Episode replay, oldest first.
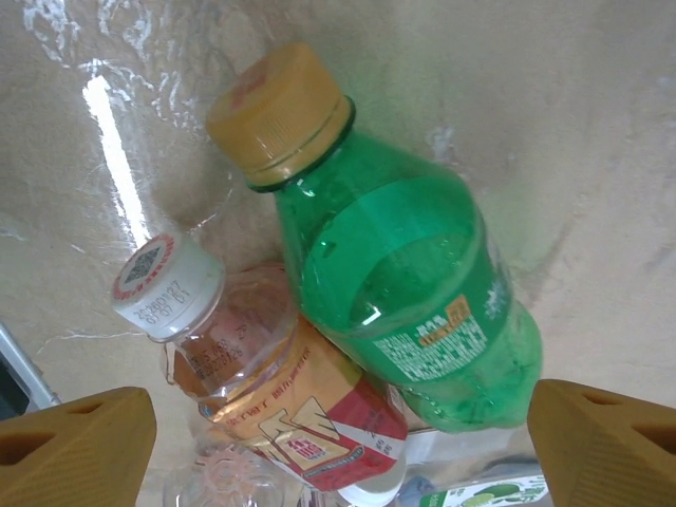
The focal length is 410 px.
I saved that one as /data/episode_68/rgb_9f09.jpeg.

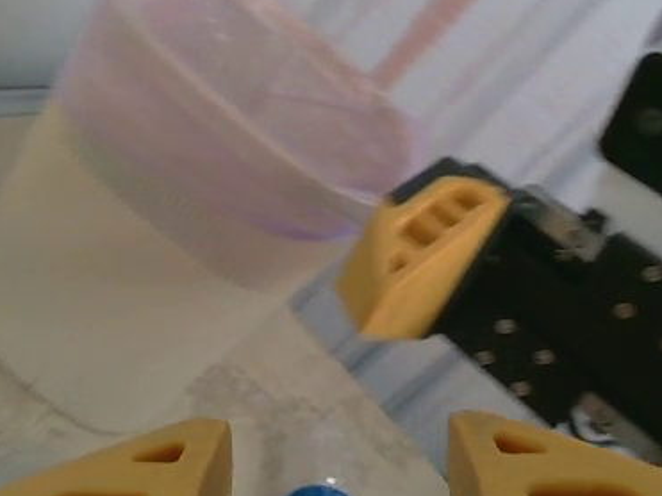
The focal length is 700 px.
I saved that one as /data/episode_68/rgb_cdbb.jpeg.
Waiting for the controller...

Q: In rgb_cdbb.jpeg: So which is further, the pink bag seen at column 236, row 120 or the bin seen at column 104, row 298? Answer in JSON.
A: {"answer": "bin"}
